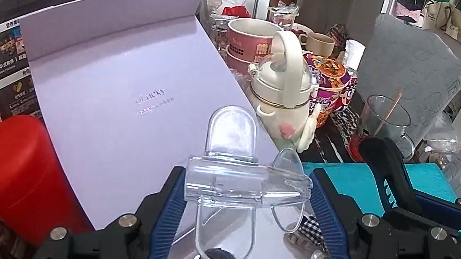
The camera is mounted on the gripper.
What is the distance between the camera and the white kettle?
28.5 cm.

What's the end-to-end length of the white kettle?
12.8 cm.

